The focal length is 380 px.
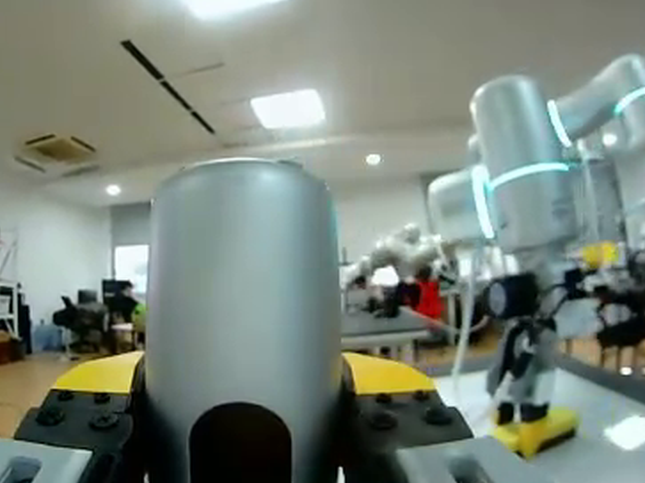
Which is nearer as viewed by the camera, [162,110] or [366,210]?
[162,110]

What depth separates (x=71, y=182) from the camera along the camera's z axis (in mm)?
4321

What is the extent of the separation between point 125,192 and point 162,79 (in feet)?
9.485

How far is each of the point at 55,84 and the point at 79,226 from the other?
320.5 cm

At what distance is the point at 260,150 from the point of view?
4181 mm

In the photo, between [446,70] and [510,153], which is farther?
[446,70]

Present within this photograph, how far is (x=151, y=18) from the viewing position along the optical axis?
1.906 meters

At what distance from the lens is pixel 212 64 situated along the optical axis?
254.4cm

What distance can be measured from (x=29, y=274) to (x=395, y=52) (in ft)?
16.767

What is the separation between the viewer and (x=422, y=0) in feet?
6.774

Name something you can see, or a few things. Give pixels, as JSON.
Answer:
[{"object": "probe", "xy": [242, 345]}]

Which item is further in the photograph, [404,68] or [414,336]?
[404,68]

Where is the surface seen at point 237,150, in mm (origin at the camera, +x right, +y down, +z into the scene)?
(-978, -1059, 4193)

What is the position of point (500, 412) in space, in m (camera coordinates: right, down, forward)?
(0.197, 0.185, 0.344)

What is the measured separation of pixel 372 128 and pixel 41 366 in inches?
182.78

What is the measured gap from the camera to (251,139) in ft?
13.207

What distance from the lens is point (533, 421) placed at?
0.982 feet

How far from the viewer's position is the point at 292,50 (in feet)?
8.274
